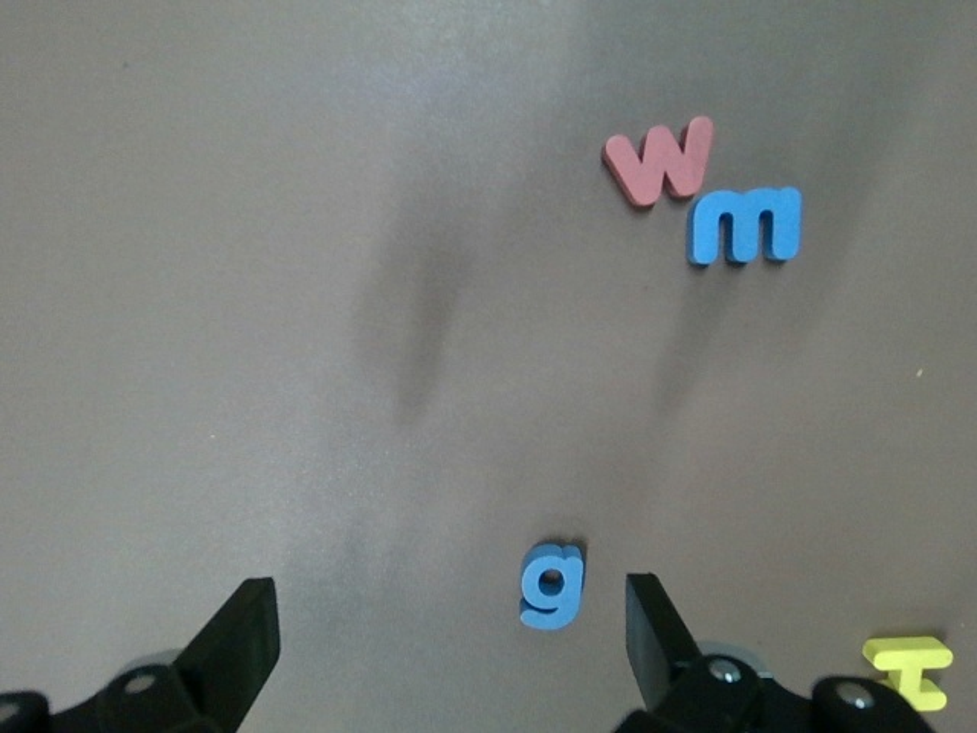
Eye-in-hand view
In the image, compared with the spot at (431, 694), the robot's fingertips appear higher.
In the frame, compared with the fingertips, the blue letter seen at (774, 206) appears higher.
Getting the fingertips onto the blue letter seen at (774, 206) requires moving 10.7 cm to the right, 11.0 cm up and 4.7 cm forward.
